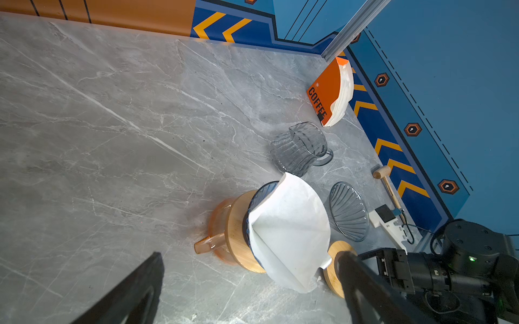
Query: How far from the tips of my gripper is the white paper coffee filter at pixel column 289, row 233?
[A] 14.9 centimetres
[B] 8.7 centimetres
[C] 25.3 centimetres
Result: A
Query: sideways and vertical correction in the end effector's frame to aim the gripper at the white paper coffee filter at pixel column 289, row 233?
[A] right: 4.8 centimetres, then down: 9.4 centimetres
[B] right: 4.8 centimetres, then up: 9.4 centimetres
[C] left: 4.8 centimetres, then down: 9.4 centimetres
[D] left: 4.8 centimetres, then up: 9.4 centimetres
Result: A
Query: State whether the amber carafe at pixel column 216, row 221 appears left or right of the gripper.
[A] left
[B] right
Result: A
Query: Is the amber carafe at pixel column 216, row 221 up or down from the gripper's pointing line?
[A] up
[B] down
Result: B
